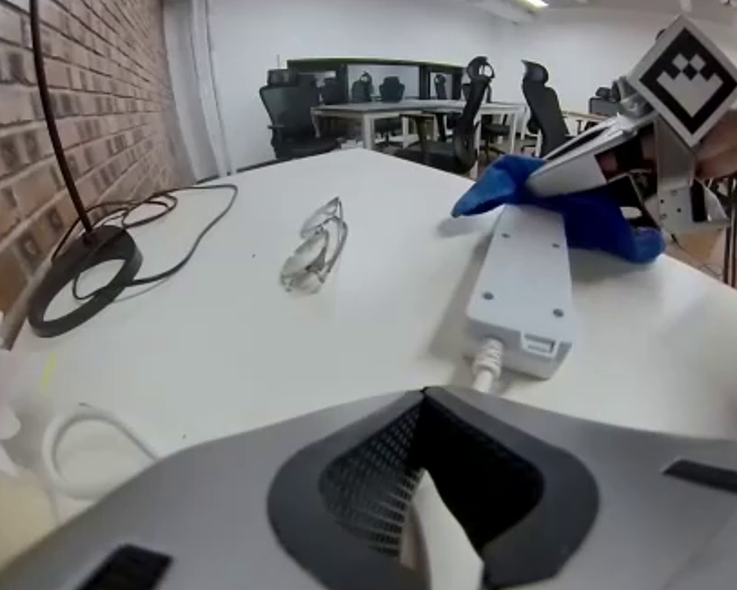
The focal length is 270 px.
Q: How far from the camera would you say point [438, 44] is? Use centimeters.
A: 308cm
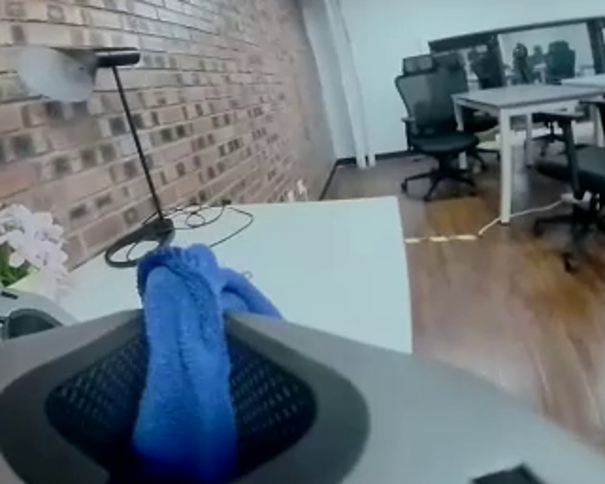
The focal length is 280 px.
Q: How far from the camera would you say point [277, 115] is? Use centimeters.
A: 174cm
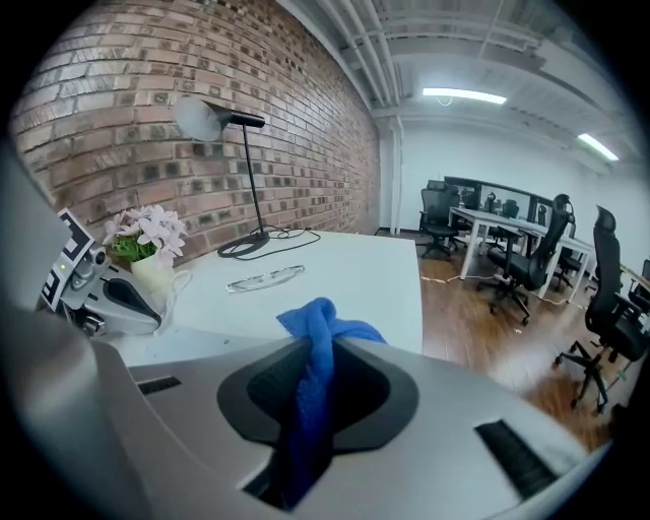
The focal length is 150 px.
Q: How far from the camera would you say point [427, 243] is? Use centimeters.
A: 257cm
